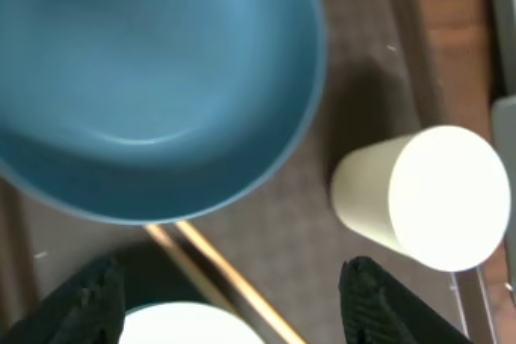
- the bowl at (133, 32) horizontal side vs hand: Left.
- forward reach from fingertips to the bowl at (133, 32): 21.9 cm.
